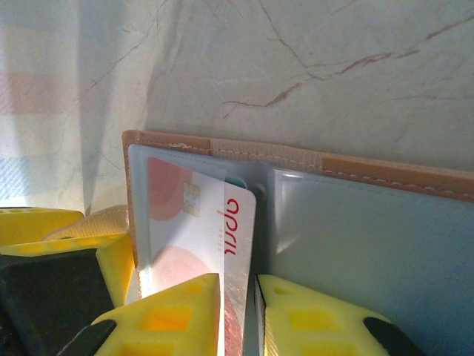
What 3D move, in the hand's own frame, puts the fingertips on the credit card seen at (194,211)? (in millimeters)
15 mm to the left, 17 mm up and 19 mm forward
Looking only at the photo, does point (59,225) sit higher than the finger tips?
yes
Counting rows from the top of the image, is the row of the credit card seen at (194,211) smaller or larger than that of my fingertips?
smaller
